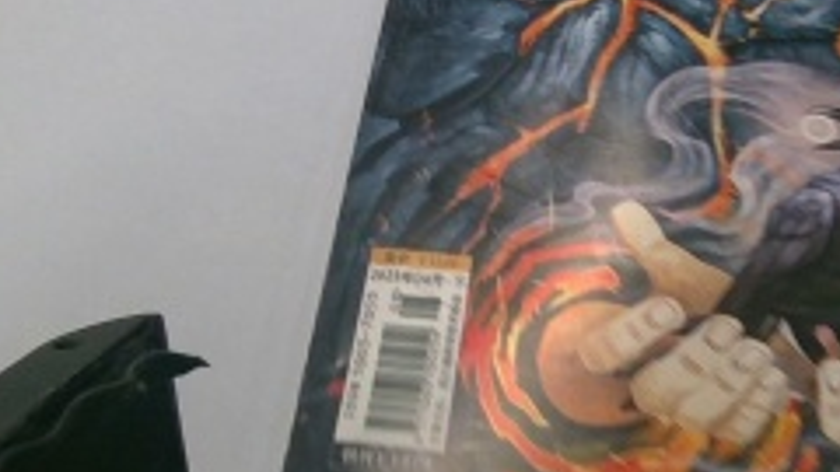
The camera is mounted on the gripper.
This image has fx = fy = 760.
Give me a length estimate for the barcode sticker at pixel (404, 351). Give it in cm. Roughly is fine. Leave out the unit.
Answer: 4
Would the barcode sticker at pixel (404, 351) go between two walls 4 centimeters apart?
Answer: Yes.
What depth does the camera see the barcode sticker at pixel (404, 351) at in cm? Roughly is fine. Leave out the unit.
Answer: 14
